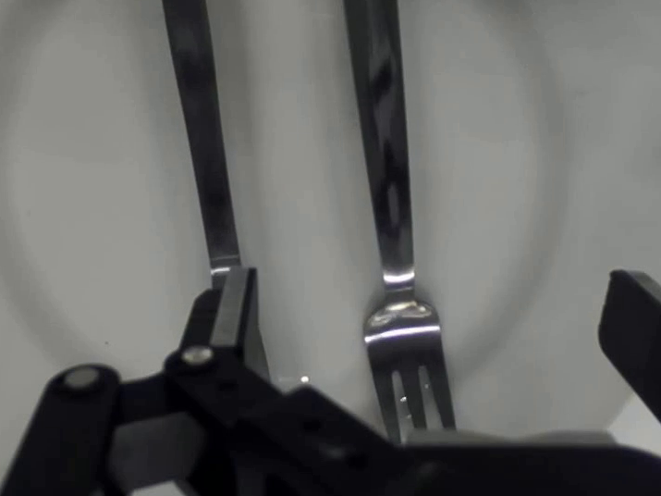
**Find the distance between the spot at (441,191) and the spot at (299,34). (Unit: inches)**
2.5 in

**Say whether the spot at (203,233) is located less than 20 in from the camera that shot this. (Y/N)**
Y

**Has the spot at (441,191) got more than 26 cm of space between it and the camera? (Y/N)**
N

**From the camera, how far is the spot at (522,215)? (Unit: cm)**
20.4 cm

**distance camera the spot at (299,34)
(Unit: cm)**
18.2 cm

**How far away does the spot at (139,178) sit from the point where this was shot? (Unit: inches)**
7.5 in

